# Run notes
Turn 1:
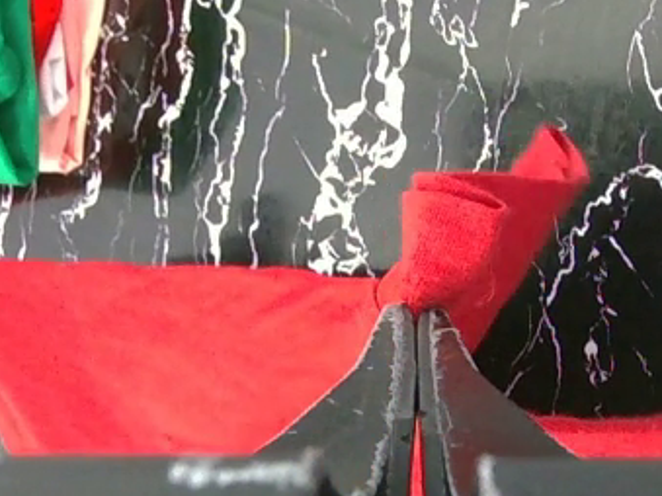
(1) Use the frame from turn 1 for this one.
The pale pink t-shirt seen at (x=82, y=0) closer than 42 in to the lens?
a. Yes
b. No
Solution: a
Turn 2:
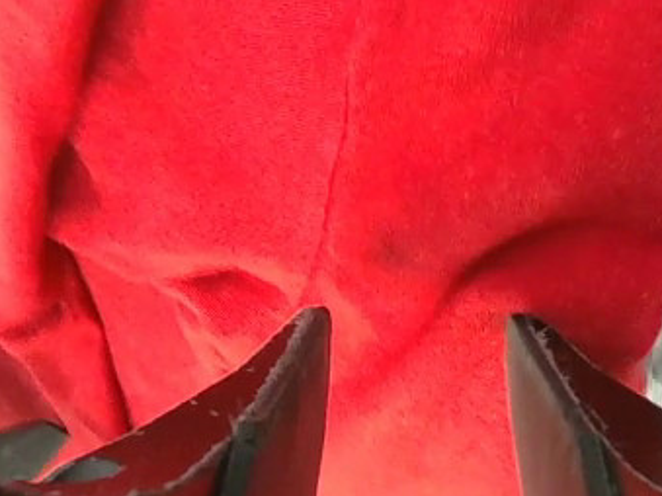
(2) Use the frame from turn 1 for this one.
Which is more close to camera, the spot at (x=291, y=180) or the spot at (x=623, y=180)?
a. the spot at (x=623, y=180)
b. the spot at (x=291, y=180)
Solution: a
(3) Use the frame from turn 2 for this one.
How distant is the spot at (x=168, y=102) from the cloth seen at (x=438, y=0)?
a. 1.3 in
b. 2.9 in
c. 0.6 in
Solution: b
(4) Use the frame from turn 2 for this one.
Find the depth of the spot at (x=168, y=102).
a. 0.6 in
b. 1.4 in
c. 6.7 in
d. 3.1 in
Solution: c
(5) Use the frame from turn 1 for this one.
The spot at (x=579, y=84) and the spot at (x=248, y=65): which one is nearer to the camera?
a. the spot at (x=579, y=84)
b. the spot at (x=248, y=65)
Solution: a
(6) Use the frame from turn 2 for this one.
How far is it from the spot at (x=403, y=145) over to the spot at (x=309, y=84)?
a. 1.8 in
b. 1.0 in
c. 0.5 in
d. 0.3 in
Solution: b
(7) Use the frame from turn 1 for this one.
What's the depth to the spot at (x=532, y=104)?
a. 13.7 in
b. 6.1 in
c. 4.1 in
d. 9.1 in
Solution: a
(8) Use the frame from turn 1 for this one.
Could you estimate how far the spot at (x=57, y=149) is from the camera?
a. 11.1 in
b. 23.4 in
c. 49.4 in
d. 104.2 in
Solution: b
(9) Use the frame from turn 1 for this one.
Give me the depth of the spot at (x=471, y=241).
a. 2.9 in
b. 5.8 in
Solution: b
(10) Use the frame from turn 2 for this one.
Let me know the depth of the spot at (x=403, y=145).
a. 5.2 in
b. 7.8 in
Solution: a
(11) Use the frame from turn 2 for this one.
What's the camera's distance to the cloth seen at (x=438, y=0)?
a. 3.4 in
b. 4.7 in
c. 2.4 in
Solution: b
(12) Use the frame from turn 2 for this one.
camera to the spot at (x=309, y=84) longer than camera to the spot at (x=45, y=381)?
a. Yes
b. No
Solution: b
